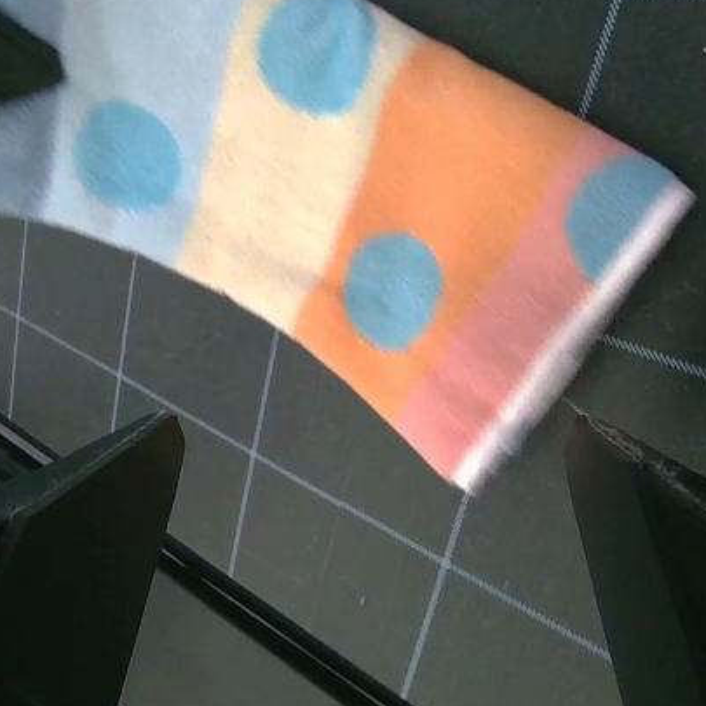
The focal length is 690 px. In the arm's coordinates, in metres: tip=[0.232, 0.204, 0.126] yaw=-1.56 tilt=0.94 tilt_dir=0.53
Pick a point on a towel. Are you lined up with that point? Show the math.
Towel: at (250, 131)
Spot straight below the gripper: (535, 381)
Error right in the picture ≈ -0.103 m
Error up in the picture ≈ 0.088 m
Picture right, in the arm's axes = (cos(yaw), sin(yaw)) = (cos(-1.56), sin(-1.56)) = (0.011, -1.000)
Picture up, in the arm's axes = (-sin(yaw), cos(yaw)) = (1.000, 0.011)
Move = error right · picture right + error up · picture up = -0.103 · (0.011, -1.000) + 0.088 · (1.000, 0.011) = (0.087, 0.104) m
New position = tip + move = (0.232, 0.204) + (0.087, 0.104) = (0.319, 0.308) m
Length of the move = √(0.087² + 0.104²) = 0.136 m
Lined up (within 0.02 m)? 0.136 ≥ 0.02, so no
